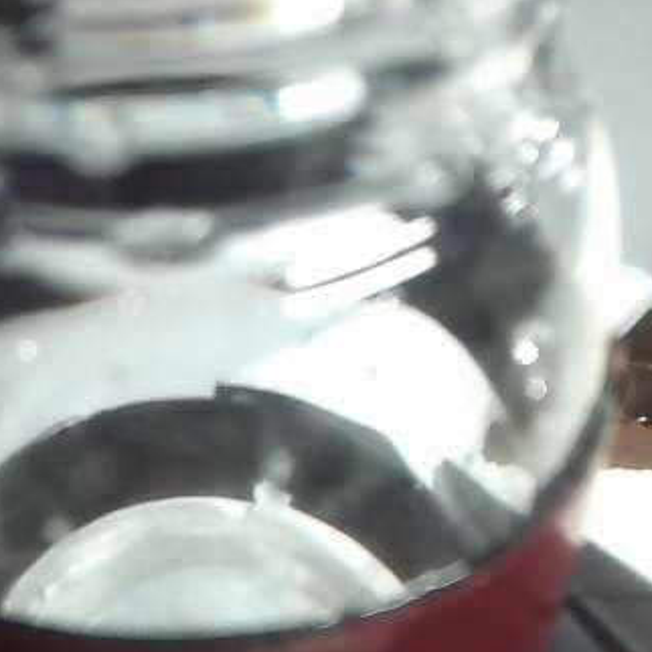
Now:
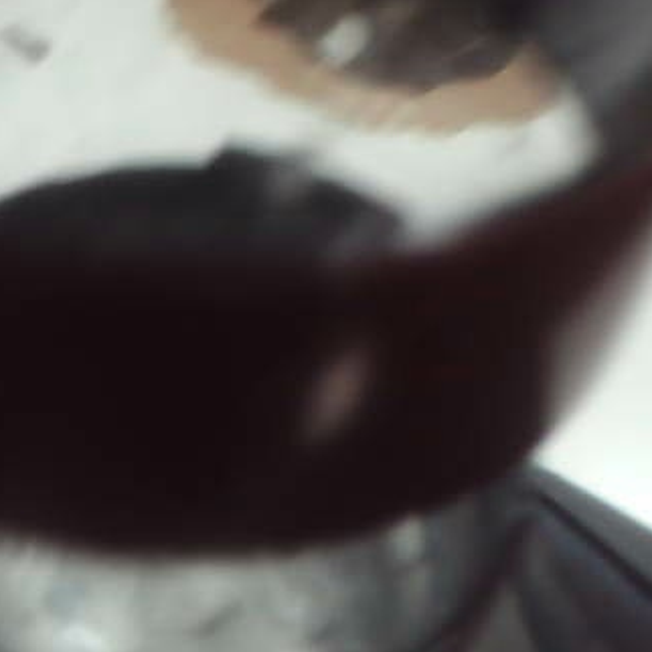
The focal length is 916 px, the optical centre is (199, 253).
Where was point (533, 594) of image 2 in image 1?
on the gripper
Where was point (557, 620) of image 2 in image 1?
on the gripper
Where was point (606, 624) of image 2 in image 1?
on the gripper
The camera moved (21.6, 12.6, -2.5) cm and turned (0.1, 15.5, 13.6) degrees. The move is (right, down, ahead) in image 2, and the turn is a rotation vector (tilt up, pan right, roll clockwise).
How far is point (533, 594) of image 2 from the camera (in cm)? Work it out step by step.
Same point in image 1: it moves with the camera, so can't triangulate
Depth ≈ 9.4 cm
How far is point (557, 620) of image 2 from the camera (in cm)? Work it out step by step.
Same point in image 1: it moves with the camera, so can't triangulate
Depth ≈ 8.9 cm
